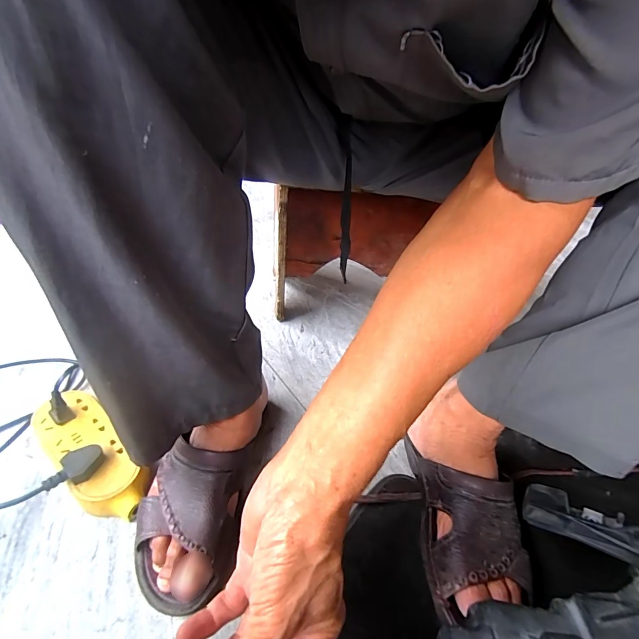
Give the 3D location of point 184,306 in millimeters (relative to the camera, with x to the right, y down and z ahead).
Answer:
(-102, -10, 284)

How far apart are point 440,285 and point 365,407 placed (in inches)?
3.60

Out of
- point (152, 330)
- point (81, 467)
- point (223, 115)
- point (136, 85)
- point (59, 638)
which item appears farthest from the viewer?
point (81, 467)

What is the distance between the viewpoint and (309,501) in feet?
0.713

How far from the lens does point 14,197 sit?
7.61 inches

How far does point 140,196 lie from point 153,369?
0.477 ft

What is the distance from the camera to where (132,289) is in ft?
0.794

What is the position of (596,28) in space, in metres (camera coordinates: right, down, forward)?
(0.125, -0.131, 0.169)

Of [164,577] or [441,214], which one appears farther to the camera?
[164,577]

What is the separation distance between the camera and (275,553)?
0.680ft

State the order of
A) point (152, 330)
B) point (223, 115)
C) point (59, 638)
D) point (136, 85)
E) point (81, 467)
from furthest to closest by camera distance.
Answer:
point (81, 467), point (59, 638), point (152, 330), point (223, 115), point (136, 85)

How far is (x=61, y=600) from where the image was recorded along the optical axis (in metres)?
0.340

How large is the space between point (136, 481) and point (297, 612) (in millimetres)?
269

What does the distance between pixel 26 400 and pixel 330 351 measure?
1.469 ft

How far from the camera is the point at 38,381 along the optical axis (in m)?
0.546

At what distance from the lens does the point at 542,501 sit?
0.297m

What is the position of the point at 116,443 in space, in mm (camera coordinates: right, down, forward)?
(-233, 142, 429)

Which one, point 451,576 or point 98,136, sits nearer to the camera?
point 98,136

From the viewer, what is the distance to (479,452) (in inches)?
15.08

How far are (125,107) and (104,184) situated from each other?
41mm

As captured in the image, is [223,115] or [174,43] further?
[223,115]

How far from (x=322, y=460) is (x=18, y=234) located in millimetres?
217

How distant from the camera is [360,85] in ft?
0.960
